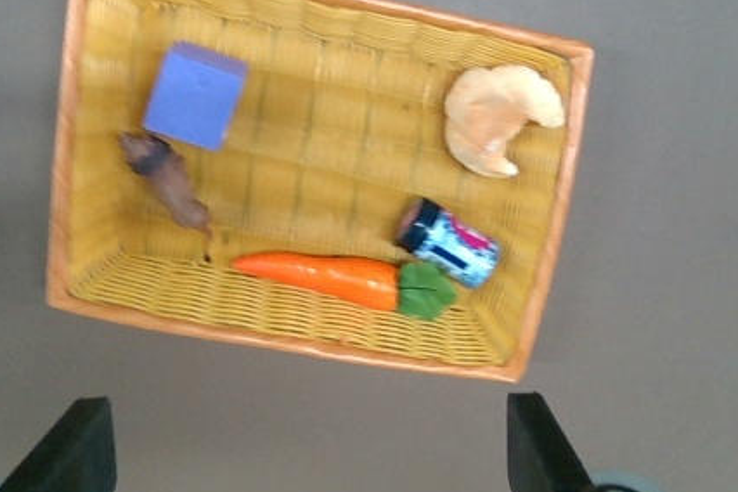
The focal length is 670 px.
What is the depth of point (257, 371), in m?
0.607
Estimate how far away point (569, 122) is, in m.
0.524
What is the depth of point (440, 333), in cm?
58.1
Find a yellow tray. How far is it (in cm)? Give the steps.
Pixel: (77, 123)
Edges: (58, 122), (563, 223)
Size in the image = √((563 - 58)² + (223 - 122)²) = 515 px
Physical size ≈ 39.6 cm
Distance = focal length · physical size / size in the image = 670 · 39.6 / 515 = 51.5 cm
